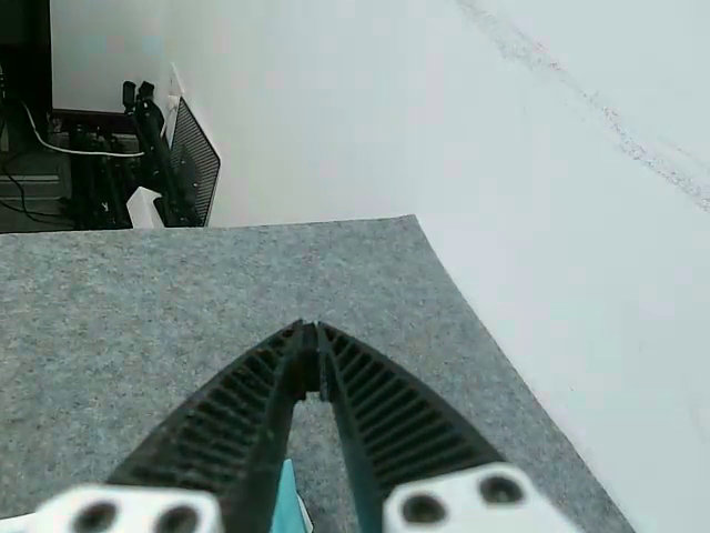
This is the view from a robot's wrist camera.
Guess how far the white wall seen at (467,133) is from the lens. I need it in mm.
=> 501 mm.
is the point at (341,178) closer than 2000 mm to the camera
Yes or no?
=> Yes.
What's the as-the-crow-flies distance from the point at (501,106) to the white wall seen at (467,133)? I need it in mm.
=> 46 mm.
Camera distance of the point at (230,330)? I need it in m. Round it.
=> 0.40 m.
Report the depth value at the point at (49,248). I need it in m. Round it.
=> 0.40 m.
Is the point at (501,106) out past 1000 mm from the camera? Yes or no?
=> No.
